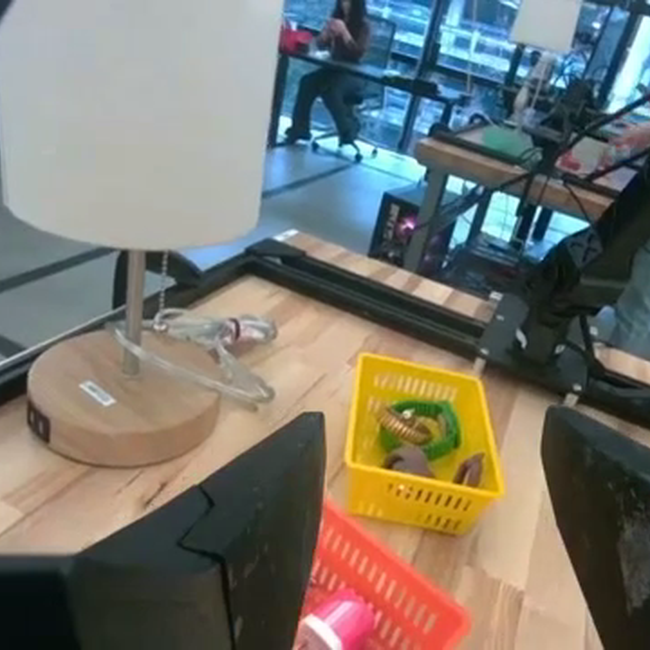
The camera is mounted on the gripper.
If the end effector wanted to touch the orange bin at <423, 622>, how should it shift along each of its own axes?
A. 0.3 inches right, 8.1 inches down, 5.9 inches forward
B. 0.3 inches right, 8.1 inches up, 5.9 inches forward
A. 0.3 inches right, 8.1 inches down, 5.9 inches forward
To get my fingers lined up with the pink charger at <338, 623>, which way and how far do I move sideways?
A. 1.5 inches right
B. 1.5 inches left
B. 1.5 inches left
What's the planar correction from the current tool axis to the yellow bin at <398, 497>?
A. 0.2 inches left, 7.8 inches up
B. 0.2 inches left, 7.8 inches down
B. 0.2 inches left, 7.8 inches down
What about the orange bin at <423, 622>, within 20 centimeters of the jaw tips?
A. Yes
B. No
B. No
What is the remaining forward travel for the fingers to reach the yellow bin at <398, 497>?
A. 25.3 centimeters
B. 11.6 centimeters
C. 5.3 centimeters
A. 25.3 centimeters
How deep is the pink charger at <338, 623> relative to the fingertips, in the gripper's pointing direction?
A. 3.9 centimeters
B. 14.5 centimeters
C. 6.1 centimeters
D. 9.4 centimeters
B. 14.5 centimeters
